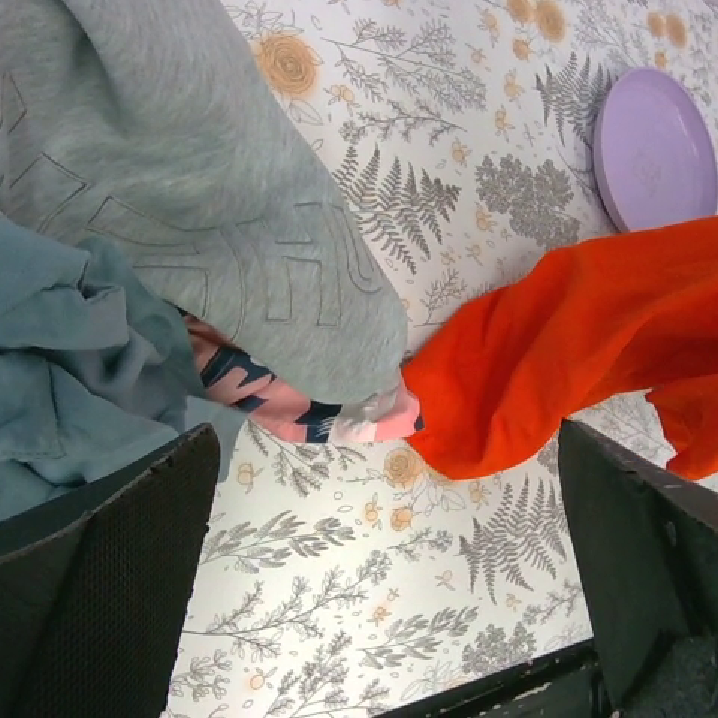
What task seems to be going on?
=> The gripper seems to be sorting or picking up loose pieces of clothing or cloth from a table.
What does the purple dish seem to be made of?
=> Plastic, by the look of it.
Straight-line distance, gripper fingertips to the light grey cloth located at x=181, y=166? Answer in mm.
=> 186 mm
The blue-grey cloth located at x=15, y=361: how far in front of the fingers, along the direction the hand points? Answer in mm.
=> 33 mm
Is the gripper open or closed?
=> It's open.
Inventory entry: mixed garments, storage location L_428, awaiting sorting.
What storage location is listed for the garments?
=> The garments are listed at storage location L_428.
